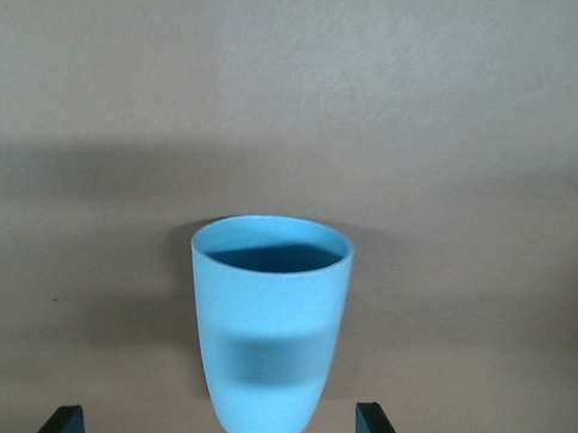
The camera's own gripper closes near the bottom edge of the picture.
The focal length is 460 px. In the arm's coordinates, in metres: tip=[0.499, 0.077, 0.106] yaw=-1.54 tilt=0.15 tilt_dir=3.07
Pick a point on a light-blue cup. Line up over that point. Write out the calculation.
Light-blue cup: pixel (252, 362)
Where the gripper would land: (229, 341)
Error right in the picture ~ 0.011 m
Error up in the picture ~ -0.009 m
Picture right, in the arm's axes = (cos(yaw), sin(yaw)) = (cos(-1.54), sin(-1.54)) = (0.031, -1.000)
Picture up, in the arm's axes = (-sin(yaw), cos(yaw)) = (1.000, 0.031)
Move = error right * picture right + error up * picture up = 0.011 * (0.031, -1.000) + (-0.009) * (1.000, 0.031) = (-0.009, -0.011) m
Target = tip + move = (0.499, 0.077) + (-0.009, -0.011) = (0.490, 0.066) m
Distance to move = sqrt((-0.009)**2 + (-0.011)**2) = 0.014 m
Lined up before moving (within 0.02 m)? 0.014 < 0.02, so yes
